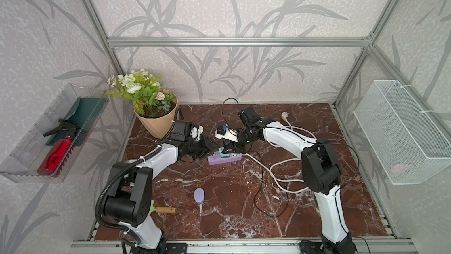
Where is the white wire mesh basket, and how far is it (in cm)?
(413, 152), 62.2 cm
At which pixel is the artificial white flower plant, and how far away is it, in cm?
(143, 88), 88.7 cm
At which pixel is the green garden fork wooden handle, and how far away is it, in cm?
(164, 210), 83.2 cm
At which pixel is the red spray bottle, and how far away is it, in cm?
(58, 151), 61.3 cm
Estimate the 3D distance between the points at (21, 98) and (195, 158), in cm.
55.9
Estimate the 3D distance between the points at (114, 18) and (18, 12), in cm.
35.6
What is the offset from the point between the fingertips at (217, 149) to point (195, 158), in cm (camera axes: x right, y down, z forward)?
-8.6, 3.0, -5.7
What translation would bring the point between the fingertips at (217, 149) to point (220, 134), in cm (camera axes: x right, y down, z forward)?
1.4, -6.8, -8.4
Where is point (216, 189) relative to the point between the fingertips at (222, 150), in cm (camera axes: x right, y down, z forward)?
-2.7, 16.4, -1.1
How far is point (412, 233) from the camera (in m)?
0.777
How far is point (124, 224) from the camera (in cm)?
50.3
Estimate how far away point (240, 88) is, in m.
1.198
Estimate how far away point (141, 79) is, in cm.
90.1
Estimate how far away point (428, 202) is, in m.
0.716
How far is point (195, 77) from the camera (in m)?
1.137
